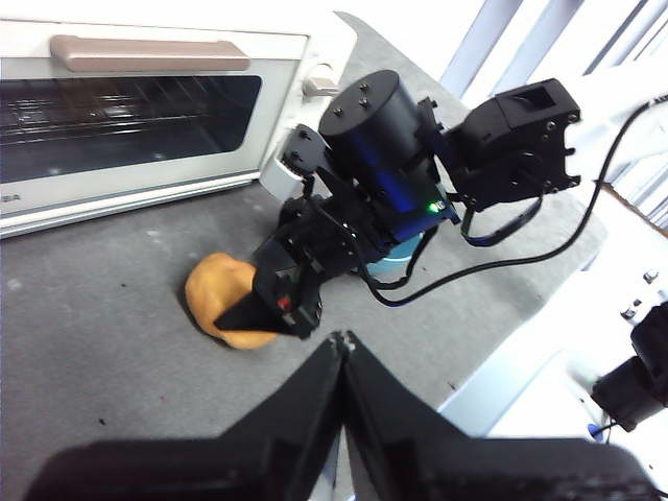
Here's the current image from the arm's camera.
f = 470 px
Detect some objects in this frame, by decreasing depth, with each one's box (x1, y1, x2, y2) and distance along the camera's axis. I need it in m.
1. white toaster oven: [0, 1, 356, 237], 0.440 m
2. orange plush toy: [185, 253, 278, 350], 0.394 m

